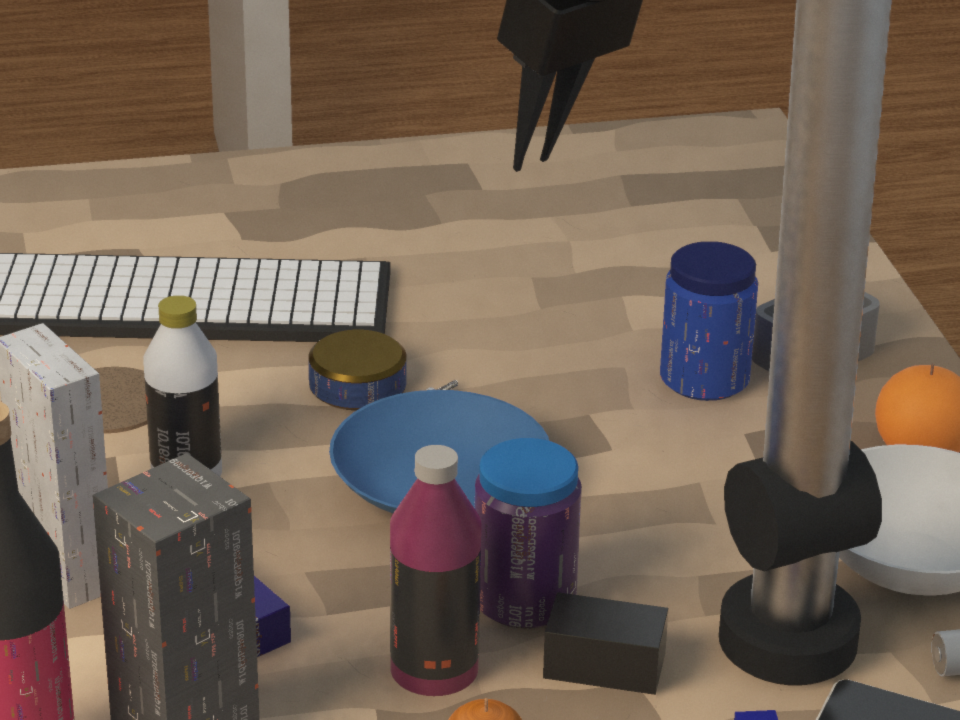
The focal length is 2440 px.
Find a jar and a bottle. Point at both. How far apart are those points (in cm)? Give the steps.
Jar: at (709, 320), depth ≈ 207.0 cm
Bottle: at (182, 388), depth ≈ 193.7 cm
Offset across the image ≈ 43.4 cm
Depth offset = 207.0 - 193.7 = 13.3 cm
Total distance = √(offset across the image² + depth offset²) = √(43.4² + 13.3²) = 45.4 cm
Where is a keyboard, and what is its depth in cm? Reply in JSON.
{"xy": [213, 282], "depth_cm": 225.2}
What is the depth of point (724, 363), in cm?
209.4
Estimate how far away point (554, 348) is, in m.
2.189
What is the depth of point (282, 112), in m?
3.899
